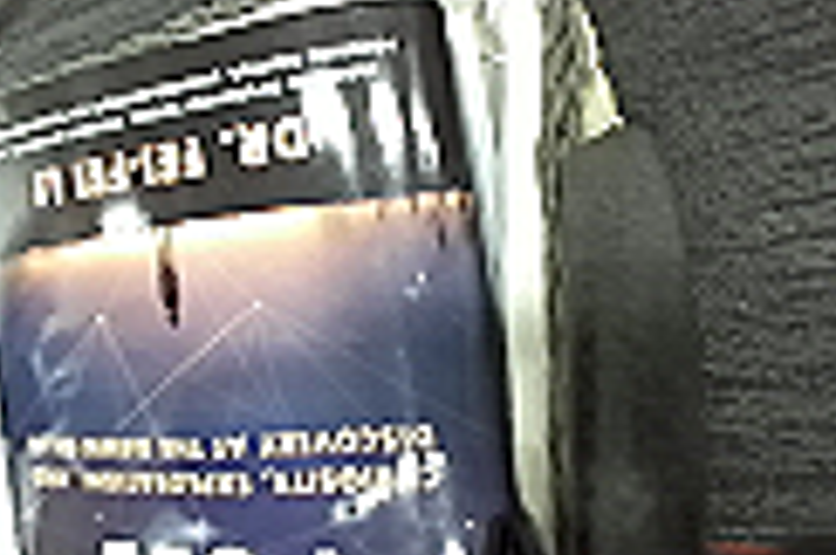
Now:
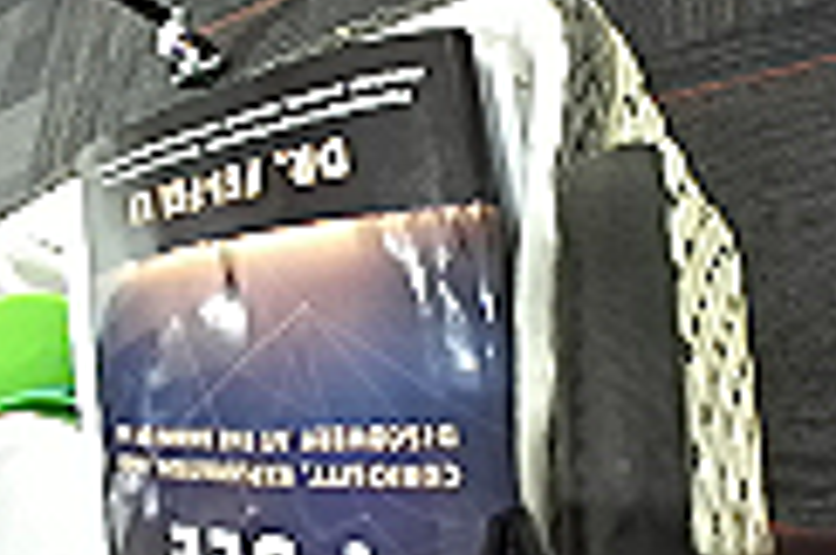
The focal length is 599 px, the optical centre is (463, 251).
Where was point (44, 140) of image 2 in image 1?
out of view
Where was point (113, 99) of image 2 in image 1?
out of view
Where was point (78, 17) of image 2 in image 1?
out of view
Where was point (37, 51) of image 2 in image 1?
out of view
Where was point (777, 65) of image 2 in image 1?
out of view
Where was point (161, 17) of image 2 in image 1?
out of view
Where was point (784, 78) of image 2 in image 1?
out of view
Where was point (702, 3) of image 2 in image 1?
out of view
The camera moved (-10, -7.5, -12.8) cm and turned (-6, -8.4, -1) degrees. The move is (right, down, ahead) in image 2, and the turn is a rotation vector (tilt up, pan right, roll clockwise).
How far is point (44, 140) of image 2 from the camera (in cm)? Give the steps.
In image 1: out of view, so can't triangulate
Estimated depth ~ 113.2 cm
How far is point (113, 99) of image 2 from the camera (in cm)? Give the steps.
In image 1: out of view, so can't triangulate
Estimated depth ~ 102.9 cm
